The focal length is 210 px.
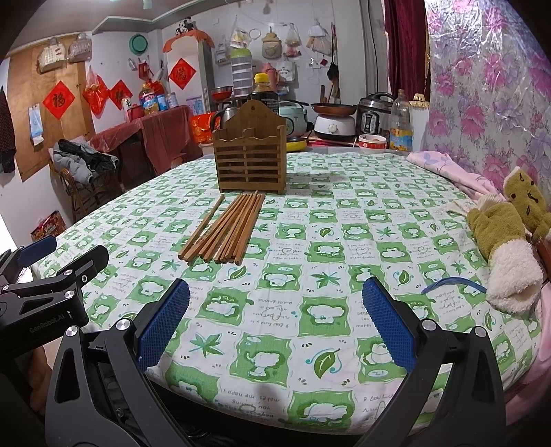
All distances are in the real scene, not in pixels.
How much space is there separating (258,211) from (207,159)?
597 millimetres

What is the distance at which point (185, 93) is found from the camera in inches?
86.03

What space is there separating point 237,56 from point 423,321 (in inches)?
102.36

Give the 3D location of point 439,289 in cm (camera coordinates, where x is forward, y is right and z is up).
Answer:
(17.4, 18.1, -7.7)

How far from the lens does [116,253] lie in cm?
25.6

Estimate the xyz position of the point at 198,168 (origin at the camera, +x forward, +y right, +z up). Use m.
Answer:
(0.702, -0.275, 0.184)

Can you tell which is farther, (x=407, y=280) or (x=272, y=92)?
(x=272, y=92)

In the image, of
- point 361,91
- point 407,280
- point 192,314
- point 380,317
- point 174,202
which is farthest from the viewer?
point 361,91

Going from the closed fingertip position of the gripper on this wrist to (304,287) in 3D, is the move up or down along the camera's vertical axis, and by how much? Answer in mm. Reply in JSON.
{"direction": "down", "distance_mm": 31}

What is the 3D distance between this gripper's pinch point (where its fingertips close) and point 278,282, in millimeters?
89

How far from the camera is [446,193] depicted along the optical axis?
40.0 centimetres

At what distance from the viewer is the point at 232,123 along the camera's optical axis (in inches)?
17.40

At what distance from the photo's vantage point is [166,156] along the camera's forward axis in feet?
6.061

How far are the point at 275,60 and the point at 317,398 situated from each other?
9.301 feet

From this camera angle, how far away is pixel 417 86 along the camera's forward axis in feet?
1.914

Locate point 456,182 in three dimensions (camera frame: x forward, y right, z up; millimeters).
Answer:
(441, 520, 108)

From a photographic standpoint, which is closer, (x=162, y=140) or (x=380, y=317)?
(x=380, y=317)

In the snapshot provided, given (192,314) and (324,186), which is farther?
(324,186)

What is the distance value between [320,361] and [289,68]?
2700 mm

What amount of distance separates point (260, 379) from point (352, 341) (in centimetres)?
7.9

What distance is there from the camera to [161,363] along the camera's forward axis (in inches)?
4.93

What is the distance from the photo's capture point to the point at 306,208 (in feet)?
1.206

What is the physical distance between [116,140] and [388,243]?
7.199 feet

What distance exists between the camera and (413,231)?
0.278 m

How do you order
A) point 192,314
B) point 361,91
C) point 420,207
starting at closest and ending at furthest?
1. point 192,314
2. point 420,207
3. point 361,91

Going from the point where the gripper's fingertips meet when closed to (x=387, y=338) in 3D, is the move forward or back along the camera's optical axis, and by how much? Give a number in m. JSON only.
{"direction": "back", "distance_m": 0.055}

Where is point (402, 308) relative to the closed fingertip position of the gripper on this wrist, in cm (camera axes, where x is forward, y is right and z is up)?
(-5.5, 5.4, -0.2)
